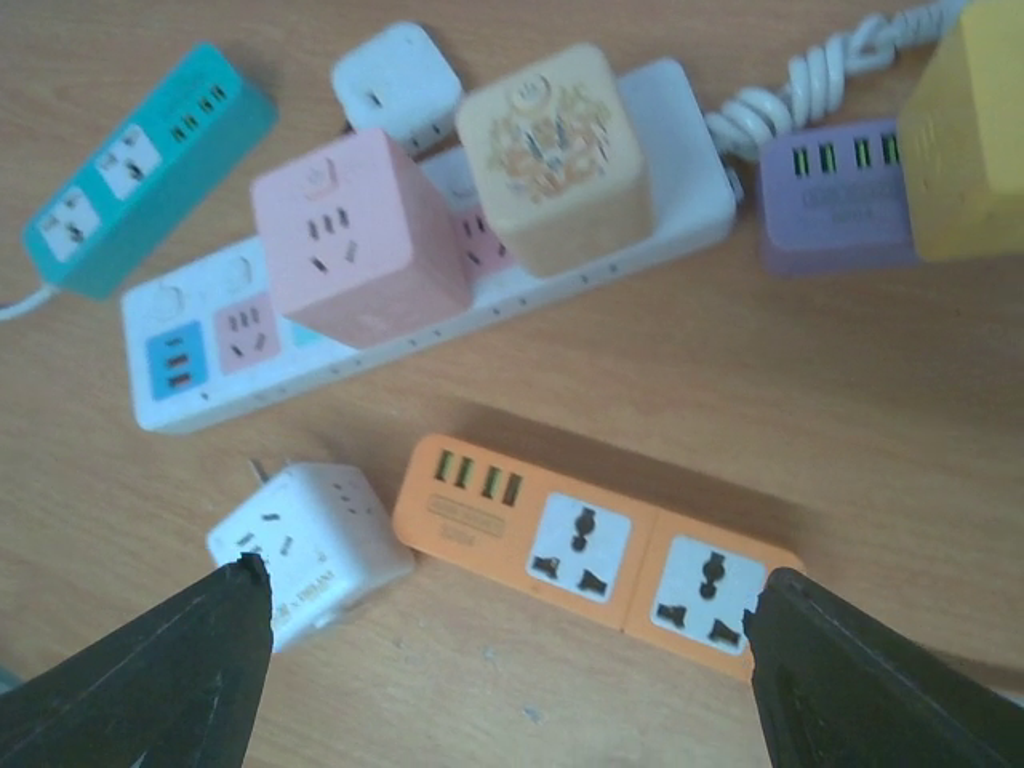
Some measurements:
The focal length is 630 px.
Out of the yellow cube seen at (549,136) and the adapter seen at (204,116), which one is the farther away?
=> The adapter.
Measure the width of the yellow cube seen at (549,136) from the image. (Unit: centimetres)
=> About 5.5 cm.
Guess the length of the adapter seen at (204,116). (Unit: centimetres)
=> About 15.7 cm.
